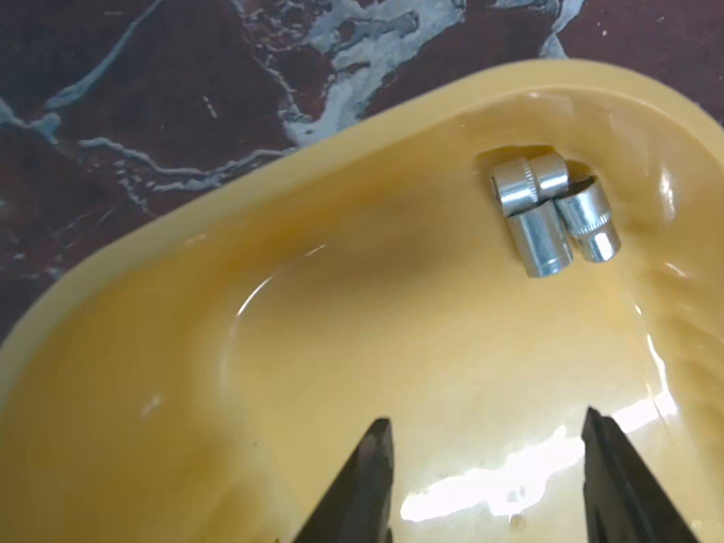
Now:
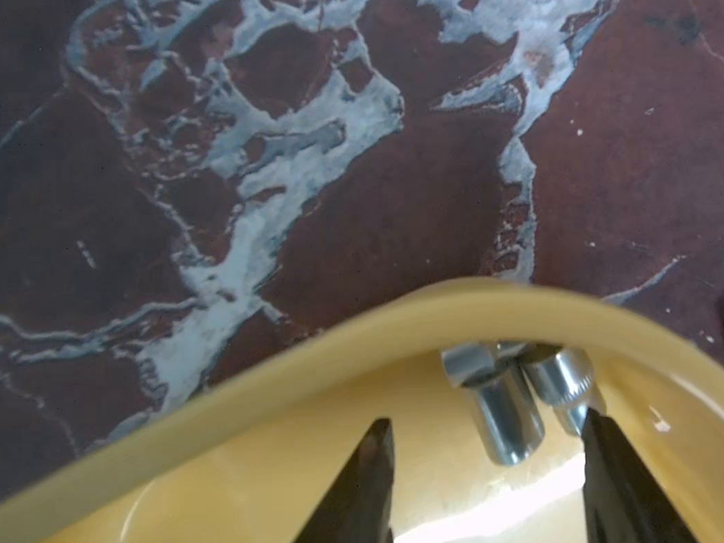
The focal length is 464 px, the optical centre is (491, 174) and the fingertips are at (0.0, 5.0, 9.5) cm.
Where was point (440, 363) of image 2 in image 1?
[496, 193]
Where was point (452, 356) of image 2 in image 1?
[503, 188]
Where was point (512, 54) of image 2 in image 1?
out of view
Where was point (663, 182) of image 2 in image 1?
[670, 77]
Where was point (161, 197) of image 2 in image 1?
[271, 65]
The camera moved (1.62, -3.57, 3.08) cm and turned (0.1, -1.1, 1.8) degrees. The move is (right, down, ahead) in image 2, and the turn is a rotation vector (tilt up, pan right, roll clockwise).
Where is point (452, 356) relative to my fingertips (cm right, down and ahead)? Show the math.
Same point in image 1: (503, 188)
Lens distortion: small
Corrected for the turn = (503, 188) rotated by (-0.1, 1.1, -1.8) degrees = (512, 188)
Disparity in y = 188 - 356 = -168 px
Pixels from centre = 188 - 174 = 14 px
Depth = (focal length × move down - pixels from centre × move ahead) / disparity = (464 × (-3.57) - 14 × 3.08) / (-168) = (-1656.48 - 43.12) / (-168) = -1699.6 / (-168) = 10.1 cm
Right of the camera ≈ -0.8 cm
Down from the camera ≈ 3.7 cm
From the fingertips = (right, down, depth) - fingertips = (-0.8, 3.7, 10.1) - (0.0, 5.0, 9.5) = (-0.8, -1.3, 0.6) cm
Would the fingertips close on that exact spot? maybe
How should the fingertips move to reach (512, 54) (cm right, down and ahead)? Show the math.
Same point in image 1: out of view, so can't triangulate
Estimated depth ≈ 12.6 cm
Right of the camera ≈ 0.6 cm
Down from the camera ≈ -3.1 cm
From the fingertips = (right, down, depth) - fingertips = (0.6, -3.1, 12.6) - (0.0, 5.0, 9.5) = (0.6, -8.1, 3.1) cm
Would the fingertips close on that exact spot? no
